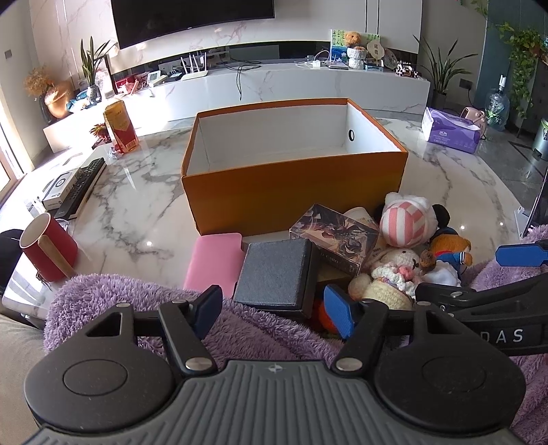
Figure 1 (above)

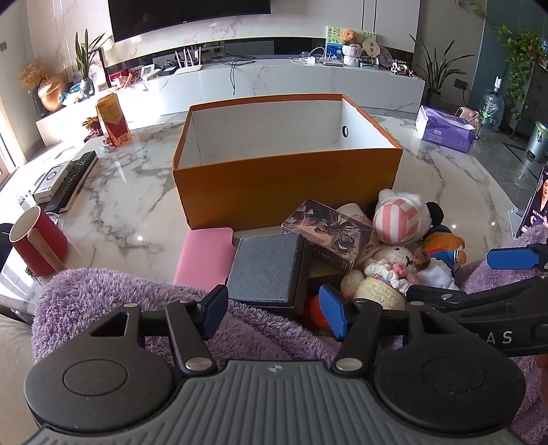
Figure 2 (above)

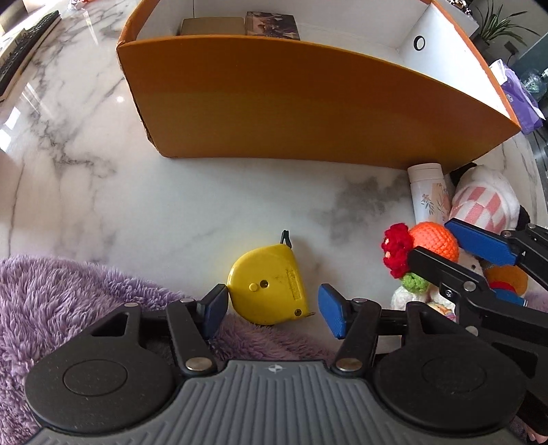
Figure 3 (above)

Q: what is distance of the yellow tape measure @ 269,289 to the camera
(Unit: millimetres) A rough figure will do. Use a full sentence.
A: The camera sees the yellow tape measure @ 269,289 at a depth of 161mm.
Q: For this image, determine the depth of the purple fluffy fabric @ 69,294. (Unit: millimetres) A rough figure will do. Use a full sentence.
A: The purple fluffy fabric @ 69,294 appears at a camera distance of 93mm.
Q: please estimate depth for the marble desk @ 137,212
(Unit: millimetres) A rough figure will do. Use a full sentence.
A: Measured from the camera, the marble desk @ 137,212 is 176mm away.
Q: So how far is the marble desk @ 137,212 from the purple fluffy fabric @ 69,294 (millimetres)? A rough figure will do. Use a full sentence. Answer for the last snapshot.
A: The straight-line distance between the marble desk @ 137,212 and the purple fluffy fabric @ 69,294 is 95mm.
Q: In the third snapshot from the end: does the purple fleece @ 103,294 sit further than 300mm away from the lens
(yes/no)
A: no
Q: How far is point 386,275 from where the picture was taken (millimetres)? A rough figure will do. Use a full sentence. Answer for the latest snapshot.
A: Seen from the camera, point 386,275 lies at a depth of 199mm.
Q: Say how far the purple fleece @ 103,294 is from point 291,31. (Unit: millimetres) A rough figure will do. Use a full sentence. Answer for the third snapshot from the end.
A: A string stretched from the purple fleece @ 103,294 to point 291,31 would measure 2021mm.
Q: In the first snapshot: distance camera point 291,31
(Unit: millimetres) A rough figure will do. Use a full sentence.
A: Measured from the camera, point 291,31 is 1478mm away.
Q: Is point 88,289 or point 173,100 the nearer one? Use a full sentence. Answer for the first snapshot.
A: Of the two, point 88,289 and point 173,100, the one nearest the camera is point 88,289.
